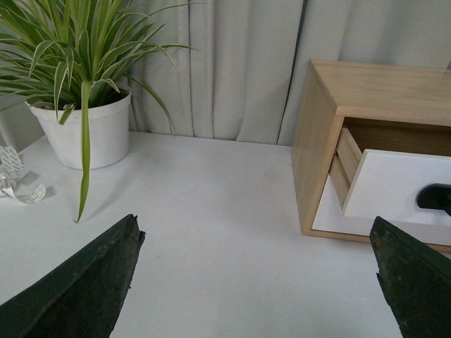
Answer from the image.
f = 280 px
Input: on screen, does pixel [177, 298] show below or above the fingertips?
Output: Below.
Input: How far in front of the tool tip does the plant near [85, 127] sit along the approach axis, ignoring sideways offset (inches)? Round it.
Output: ~12 in.
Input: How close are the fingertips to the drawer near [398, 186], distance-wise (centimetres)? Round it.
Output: ~23 cm.
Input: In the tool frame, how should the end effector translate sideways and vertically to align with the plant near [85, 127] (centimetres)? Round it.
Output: 21 cm left; 8 cm down.
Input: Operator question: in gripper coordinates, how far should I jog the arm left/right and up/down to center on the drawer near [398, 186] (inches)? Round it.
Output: 6 in right; 3 in down.
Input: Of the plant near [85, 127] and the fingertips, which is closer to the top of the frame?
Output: The plant near [85, 127].
